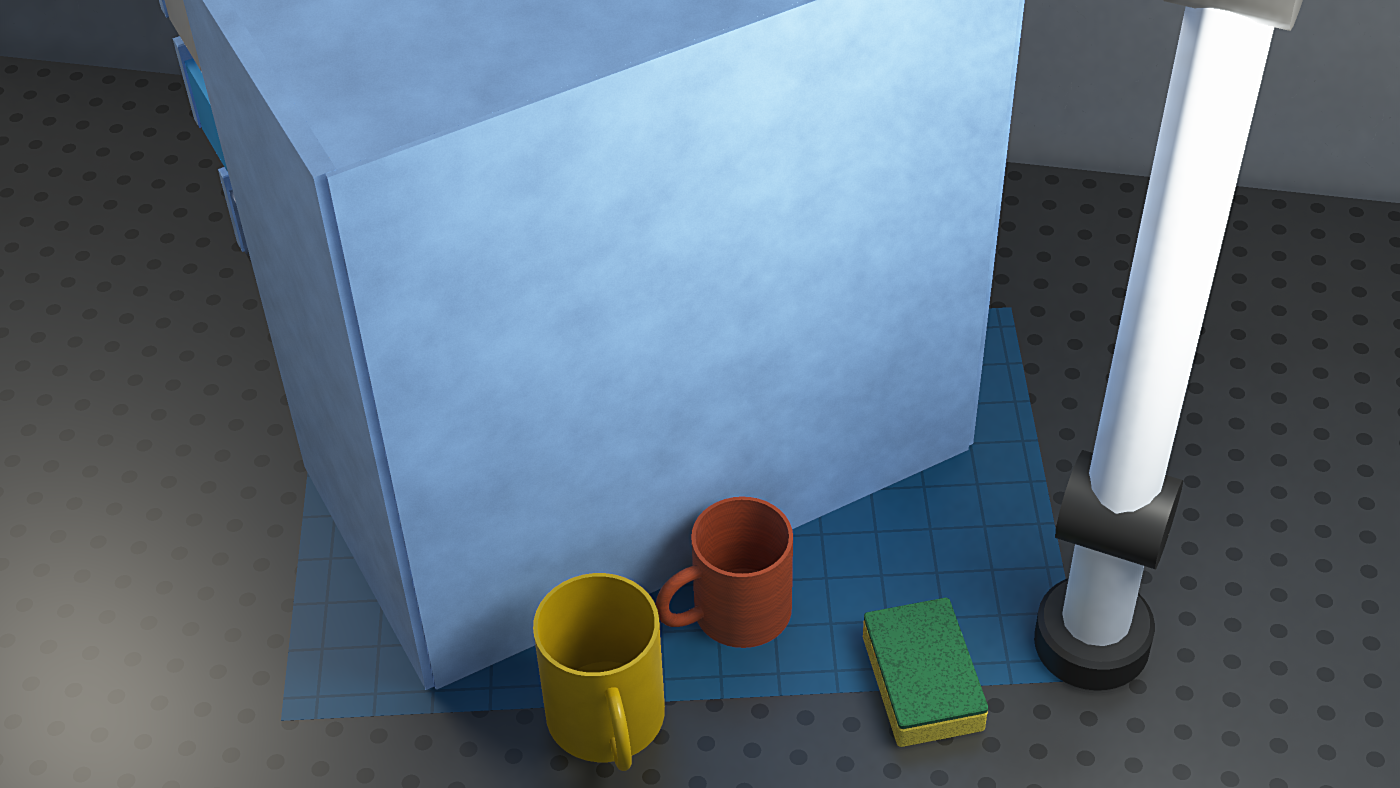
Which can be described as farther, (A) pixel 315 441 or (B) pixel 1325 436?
(B) pixel 1325 436

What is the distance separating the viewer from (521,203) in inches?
48.76

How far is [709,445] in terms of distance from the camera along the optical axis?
149.6 cm

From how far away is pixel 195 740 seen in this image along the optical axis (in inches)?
59.36

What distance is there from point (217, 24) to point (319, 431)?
0.37 meters

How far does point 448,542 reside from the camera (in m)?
1.42

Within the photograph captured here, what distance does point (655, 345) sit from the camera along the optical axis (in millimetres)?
1390

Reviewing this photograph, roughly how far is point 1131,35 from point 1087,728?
685 mm

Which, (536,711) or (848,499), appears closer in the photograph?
(536,711)

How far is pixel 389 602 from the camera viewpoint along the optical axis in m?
1.53

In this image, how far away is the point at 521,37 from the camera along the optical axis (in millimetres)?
1229

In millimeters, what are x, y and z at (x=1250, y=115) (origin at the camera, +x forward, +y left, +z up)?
(1183, -315, 159)

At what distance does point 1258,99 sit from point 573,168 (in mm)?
888

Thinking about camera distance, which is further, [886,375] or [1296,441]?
[1296,441]

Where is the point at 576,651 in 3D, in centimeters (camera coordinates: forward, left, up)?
(152.0, 9.1, -18.9)

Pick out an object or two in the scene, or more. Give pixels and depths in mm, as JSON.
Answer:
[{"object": "mug", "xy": [735, 596], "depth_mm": 1502}]

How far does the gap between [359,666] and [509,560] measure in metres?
0.17

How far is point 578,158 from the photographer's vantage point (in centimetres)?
123.7
